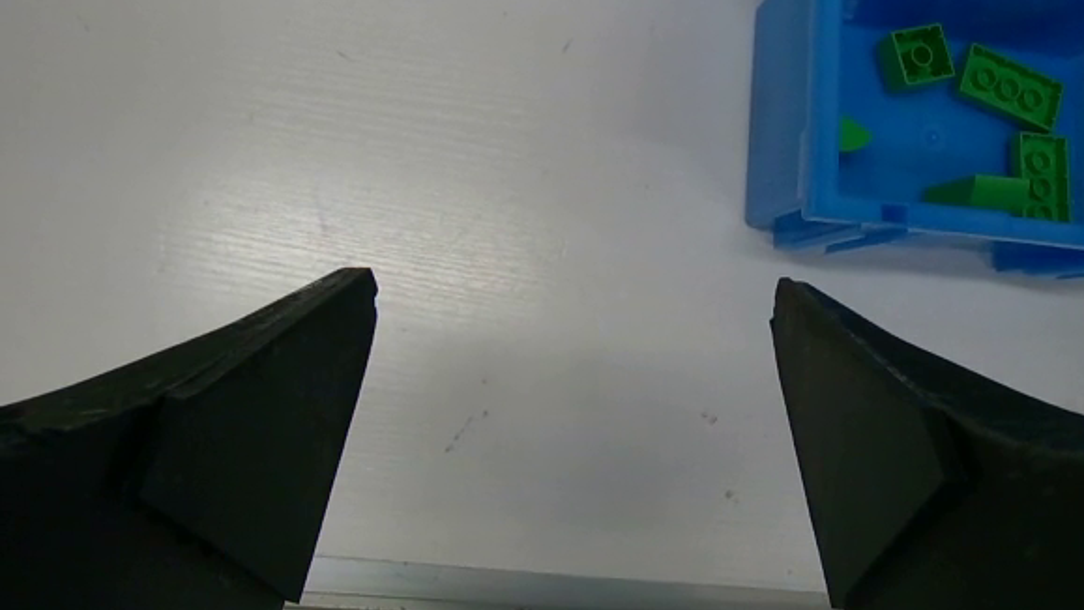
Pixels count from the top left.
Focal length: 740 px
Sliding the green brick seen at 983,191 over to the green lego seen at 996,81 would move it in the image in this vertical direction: up.
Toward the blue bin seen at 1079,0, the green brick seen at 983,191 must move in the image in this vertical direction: up.
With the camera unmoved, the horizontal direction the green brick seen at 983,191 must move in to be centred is left.
